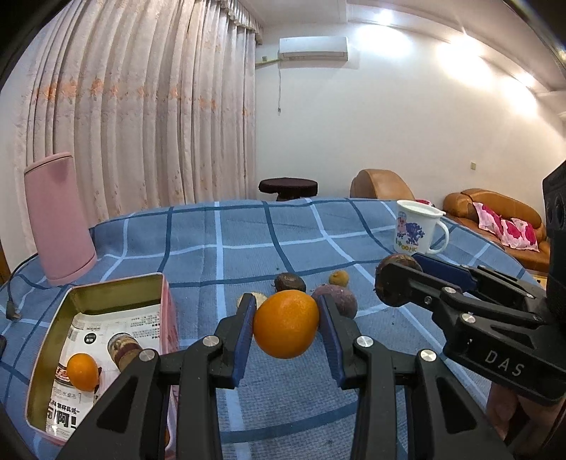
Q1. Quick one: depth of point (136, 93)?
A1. 0.786 metres

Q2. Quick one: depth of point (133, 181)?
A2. 0.983 metres

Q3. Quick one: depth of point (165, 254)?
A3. 0.357 metres

